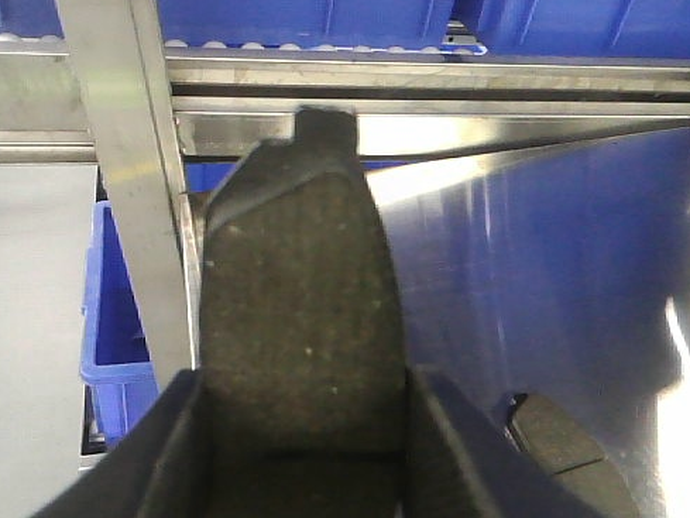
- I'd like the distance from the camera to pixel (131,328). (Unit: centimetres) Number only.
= 100.3
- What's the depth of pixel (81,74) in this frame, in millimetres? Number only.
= 488
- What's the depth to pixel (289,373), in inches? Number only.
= 4.4
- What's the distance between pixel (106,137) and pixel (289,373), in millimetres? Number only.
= 460
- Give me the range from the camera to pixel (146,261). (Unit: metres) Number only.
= 0.605
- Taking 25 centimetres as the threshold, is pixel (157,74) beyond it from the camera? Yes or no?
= yes
